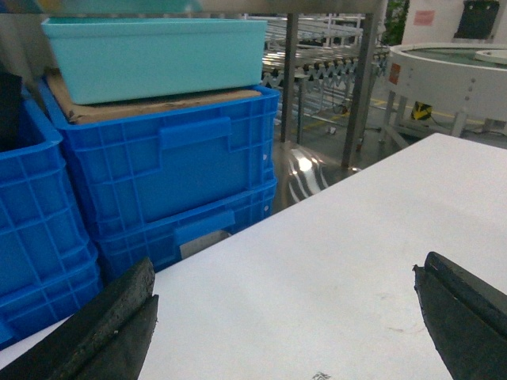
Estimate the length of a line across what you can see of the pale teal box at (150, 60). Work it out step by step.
Real size: about 29.6 cm
Endpoints: (56, 60), (261, 61)
Size in pixels = sqrt((261 - 56)^2 + (61 - 60)^2) = 205 px
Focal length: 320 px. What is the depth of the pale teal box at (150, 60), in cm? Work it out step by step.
Depth = focal length * real size / size in pixels = 320 * 29.6 / 205 = 46.2 cm
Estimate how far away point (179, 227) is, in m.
0.485
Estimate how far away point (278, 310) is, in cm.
39.0
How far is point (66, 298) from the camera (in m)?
0.388
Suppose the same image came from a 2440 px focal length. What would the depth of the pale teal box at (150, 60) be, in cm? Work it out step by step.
Depth = focal length * real size / size in pixels = 2440 * 29.6 / 205 = 352.3 cm
